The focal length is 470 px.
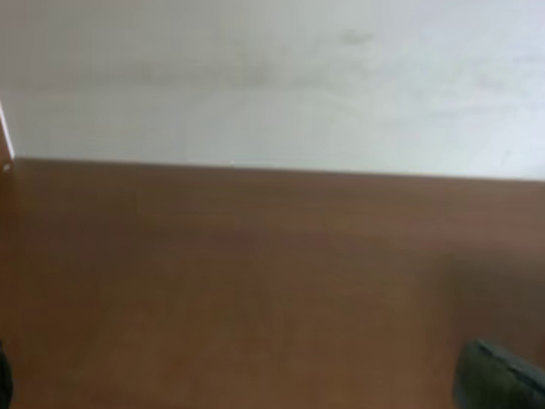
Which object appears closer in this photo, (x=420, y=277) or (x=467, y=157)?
(x=420, y=277)

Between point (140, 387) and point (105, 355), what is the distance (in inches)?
1.84

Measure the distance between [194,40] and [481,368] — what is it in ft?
1.834

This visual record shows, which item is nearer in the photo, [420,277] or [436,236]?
[420,277]

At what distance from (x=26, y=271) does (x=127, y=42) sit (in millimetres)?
315

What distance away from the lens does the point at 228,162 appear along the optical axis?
0.653 m

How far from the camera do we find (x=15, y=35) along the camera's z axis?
0.617 metres

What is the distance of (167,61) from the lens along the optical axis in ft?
1.962

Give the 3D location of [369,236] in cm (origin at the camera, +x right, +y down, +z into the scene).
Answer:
(9.9, 3.3, 49.5)

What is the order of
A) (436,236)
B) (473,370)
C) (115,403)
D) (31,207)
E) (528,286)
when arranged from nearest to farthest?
(473,370)
(115,403)
(528,286)
(436,236)
(31,207)

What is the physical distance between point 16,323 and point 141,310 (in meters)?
0.107

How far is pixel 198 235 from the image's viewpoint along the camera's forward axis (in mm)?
503

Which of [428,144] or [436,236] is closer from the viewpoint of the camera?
[436,236]

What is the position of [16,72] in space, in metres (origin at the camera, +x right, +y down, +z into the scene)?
(-0.366, -0.190, 0.644)

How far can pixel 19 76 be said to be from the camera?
0.646 meters

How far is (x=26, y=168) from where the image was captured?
67.5cm

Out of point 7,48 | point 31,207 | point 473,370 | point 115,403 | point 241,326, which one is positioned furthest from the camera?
point 7,48

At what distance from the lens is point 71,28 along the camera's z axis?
598 millimetres

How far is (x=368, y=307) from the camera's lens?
40.0cm

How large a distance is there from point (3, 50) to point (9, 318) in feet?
1.382

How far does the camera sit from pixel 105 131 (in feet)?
2.179

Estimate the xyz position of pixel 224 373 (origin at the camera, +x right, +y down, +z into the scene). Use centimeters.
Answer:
(-3.5, 12.2, 34.1)
